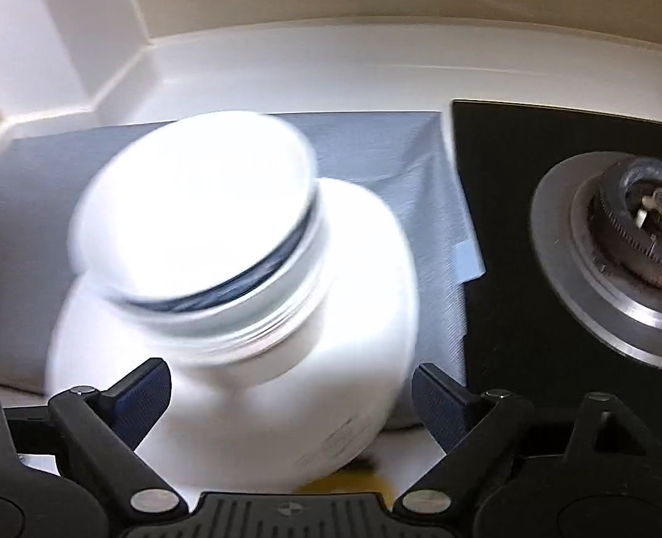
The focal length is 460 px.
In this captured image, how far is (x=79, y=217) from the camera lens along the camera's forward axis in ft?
0.639

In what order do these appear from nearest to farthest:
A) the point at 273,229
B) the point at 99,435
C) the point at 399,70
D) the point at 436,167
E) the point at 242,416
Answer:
the point at 99,435, the point at 273,229, the point at 242,416, the point at 436,167, the point at 399,70

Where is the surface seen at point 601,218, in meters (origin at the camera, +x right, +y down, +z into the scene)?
(0.185, -0.033, 0.274)

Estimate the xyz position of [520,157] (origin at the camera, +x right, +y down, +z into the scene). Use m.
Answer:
(0.161, -0.092, 0.358)

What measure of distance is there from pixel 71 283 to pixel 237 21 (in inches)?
13.58

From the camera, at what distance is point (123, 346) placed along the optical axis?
0.248 meters

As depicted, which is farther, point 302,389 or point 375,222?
point 375,222

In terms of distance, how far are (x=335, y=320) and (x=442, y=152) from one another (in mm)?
188

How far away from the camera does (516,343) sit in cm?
25.5

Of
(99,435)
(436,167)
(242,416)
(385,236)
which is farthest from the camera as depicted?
(436,167)

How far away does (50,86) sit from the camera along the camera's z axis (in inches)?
15.73

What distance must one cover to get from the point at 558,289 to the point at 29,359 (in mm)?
374

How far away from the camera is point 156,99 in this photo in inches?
19.54

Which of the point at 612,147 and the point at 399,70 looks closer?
the point at 612,147

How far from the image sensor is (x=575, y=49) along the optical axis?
0.408m

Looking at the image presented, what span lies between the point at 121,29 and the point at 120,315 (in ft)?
1.384

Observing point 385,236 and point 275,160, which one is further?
point 385,236

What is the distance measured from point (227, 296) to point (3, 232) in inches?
13.86

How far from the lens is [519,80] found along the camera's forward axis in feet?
1.420

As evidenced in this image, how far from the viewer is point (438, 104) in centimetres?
42.1

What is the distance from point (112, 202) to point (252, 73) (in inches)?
13.83

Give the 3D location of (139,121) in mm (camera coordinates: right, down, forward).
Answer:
(-213, -166, 467)

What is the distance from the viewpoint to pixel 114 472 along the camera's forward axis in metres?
0.061
